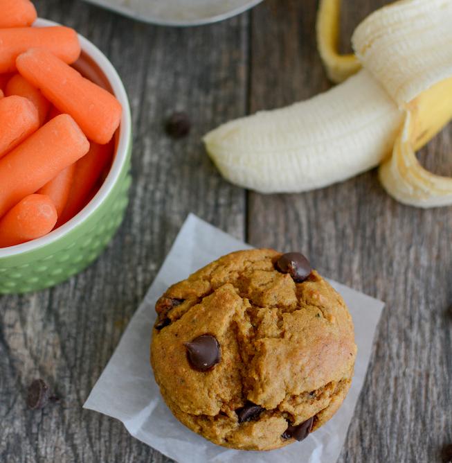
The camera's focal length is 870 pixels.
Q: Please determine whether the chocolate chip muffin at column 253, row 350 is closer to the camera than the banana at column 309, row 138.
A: yep
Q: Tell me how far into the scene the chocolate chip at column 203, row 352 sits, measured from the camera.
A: Estimated at 28.2 centimeters.
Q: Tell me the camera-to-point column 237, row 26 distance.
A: It's about 38.8 centimeters away.
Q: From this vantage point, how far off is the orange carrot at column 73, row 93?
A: The camera is 29.2 centimeters from the orange carrot at column 73, row 93.
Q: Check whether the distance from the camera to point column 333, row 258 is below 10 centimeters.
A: nope
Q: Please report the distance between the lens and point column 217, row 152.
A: Somewhere near 34.8 centimeters.
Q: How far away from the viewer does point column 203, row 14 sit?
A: Roughly 36.1 centimeters from the viewpoint.
